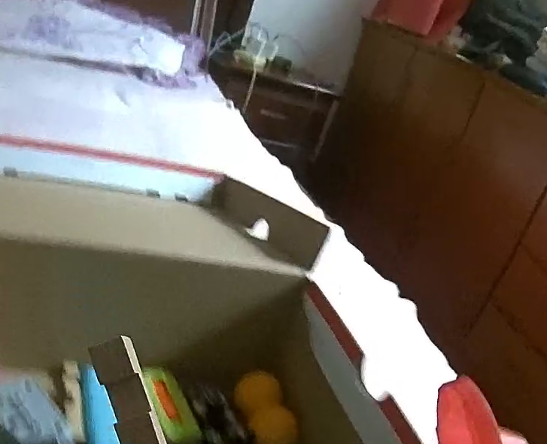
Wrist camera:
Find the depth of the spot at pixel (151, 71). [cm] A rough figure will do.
The camera is 153 cm from the spot at pixel (151, 71).
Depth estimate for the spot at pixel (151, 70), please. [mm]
Roughly 1540 mm from the viewpoint.
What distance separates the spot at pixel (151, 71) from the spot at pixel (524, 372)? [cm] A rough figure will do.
Somewhere around 127 cm.
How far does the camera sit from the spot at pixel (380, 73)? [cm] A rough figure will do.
The depth is 210 cm.
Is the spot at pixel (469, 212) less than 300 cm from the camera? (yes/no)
Yes
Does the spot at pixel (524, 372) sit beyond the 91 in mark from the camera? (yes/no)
No
